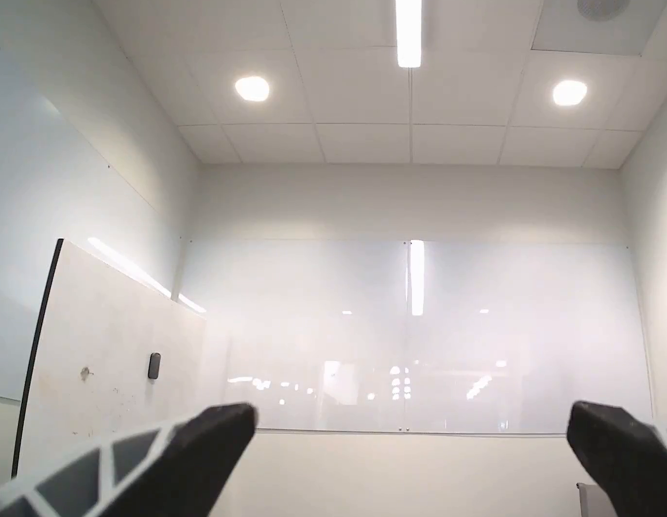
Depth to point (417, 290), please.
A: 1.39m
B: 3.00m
B
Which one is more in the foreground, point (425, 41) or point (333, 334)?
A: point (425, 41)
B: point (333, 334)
A
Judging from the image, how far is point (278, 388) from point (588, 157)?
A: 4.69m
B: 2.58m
B
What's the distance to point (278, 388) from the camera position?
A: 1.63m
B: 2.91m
B
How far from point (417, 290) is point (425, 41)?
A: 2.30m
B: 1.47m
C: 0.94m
B
